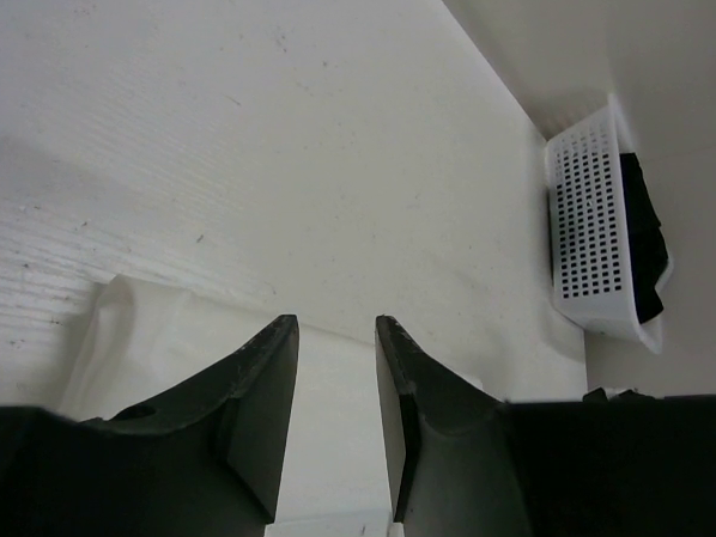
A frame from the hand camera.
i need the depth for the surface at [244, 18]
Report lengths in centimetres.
about 28.3 cm
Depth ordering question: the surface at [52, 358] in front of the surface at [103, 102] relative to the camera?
yep
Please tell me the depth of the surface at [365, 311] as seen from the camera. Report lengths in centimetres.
about 33.4 cm
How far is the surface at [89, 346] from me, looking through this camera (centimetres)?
about 19.0 cm
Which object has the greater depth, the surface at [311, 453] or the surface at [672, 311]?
the surface at [672, 311]
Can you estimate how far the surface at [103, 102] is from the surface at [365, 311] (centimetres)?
about 20.4 cm
